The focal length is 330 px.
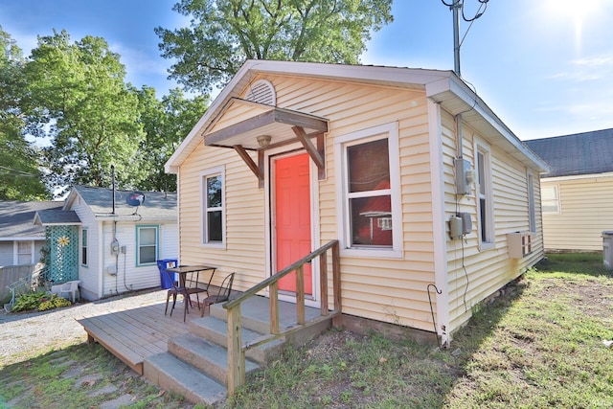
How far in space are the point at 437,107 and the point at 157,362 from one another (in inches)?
169

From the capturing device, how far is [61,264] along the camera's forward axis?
1166cm

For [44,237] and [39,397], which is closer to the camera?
[39,397]

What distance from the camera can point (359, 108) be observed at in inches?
168

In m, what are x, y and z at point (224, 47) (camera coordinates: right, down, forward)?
(-4.11, -7.88, 16.62)

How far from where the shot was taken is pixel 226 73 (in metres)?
17.6

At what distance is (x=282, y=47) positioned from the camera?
16.9m

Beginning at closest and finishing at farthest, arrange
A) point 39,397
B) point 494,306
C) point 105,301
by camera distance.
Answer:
point 39,397
point 494,306
point 105,301

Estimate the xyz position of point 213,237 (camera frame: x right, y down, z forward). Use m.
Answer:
(-1.89, 0.66, 6.70)

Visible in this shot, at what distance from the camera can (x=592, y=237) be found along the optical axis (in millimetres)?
11352

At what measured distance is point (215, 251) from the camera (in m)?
6.46

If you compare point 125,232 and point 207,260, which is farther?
point 125,232

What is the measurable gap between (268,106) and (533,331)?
177 inches

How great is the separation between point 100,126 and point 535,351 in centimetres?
2240

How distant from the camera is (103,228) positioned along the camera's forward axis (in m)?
10.3

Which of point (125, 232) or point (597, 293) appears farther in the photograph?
point (125, 232)

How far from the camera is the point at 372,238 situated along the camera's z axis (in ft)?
13.8

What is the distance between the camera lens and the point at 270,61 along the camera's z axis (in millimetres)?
5266

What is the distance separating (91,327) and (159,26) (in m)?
15.7

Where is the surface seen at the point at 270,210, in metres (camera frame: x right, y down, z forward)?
(-0.58, 0.09, 5.37)

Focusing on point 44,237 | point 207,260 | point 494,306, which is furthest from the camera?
point 44,237

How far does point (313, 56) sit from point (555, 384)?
54.1ft

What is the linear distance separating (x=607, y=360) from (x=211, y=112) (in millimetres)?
6594
